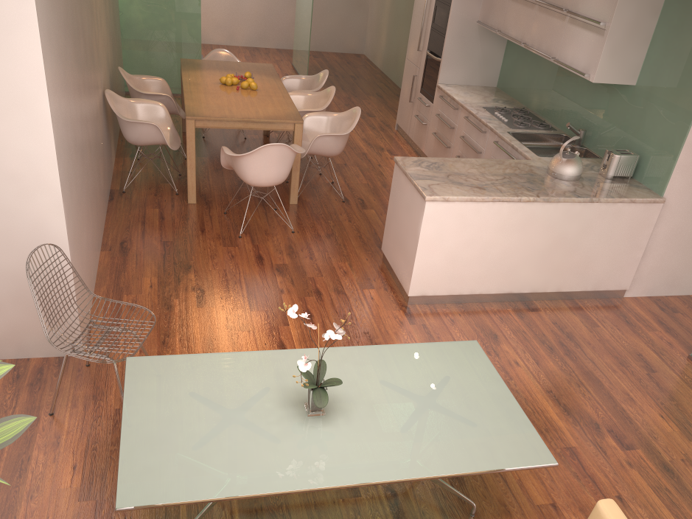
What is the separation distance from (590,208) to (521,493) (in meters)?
2.36

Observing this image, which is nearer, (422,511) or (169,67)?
(422,511)

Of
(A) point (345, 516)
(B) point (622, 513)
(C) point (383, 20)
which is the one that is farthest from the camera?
(C) point (383, 20)

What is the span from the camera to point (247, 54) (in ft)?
38.2

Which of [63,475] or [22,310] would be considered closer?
[63,475]

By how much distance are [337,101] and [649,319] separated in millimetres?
5856

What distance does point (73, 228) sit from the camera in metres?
3.82

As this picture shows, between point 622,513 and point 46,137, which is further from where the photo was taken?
point 46,137

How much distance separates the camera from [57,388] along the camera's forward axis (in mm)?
3457

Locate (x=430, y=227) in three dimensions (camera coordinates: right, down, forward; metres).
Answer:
(0.60, -0.22, 4.62)

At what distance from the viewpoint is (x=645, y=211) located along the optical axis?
499 centimetres

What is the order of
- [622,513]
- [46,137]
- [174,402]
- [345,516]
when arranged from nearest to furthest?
[622,513], [174,402], [345,516], [46,137]

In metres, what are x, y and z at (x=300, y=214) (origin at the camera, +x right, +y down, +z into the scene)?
(-0.43, -0.42, 6.14)

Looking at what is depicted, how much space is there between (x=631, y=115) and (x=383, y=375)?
343cm

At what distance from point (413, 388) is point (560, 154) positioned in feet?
8.76

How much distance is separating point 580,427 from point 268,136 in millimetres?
5309

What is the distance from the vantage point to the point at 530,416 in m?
3.94

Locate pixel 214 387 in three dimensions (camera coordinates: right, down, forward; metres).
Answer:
(-0.62, 0.60, 3.02)

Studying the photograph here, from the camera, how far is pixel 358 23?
1242cm

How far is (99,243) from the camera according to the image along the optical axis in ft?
16.8

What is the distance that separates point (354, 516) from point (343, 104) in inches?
288

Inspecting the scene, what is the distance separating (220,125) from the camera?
5807mm

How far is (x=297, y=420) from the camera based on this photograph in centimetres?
288
